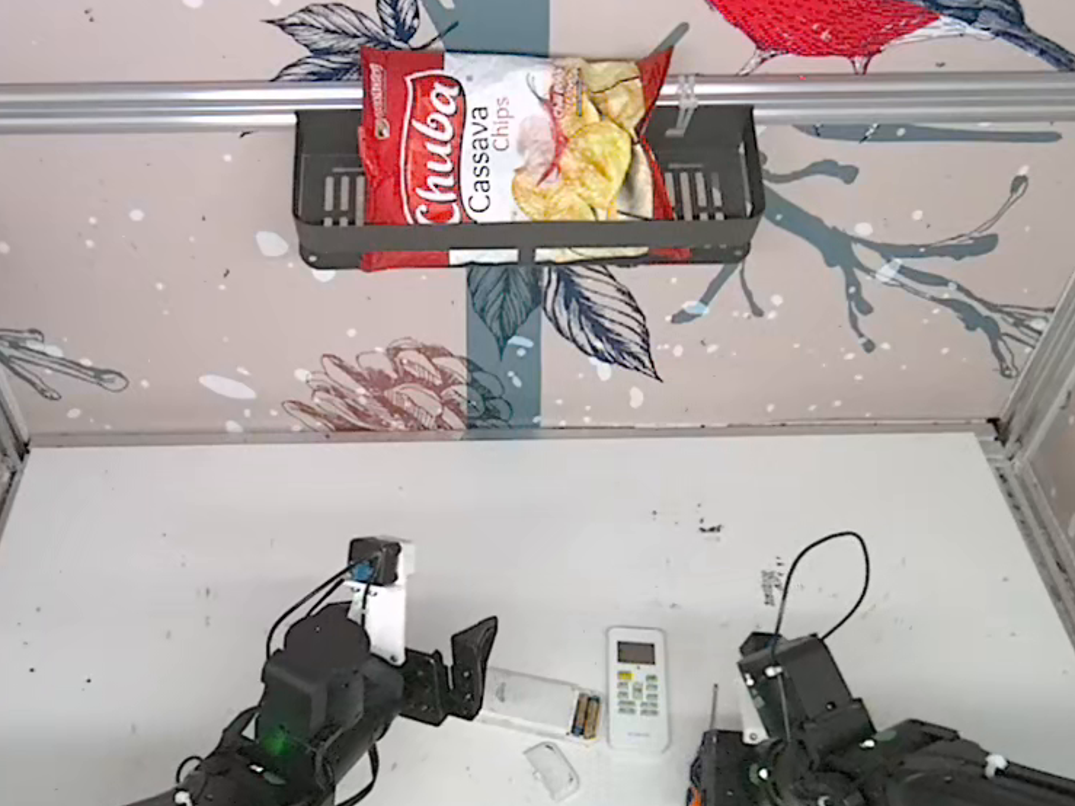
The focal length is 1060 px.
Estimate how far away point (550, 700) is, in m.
0.997
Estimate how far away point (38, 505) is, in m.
1.191
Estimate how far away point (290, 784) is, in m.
0.683
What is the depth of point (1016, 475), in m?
1.252
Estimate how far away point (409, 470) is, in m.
1.238
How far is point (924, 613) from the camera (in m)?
1.081
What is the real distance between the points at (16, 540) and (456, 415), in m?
0.514
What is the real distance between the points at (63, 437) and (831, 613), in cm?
90.0
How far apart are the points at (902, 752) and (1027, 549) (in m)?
0.595
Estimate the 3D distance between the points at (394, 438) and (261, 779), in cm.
64.9
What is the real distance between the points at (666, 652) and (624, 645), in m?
0.041
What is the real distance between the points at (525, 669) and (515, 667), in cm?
1.0
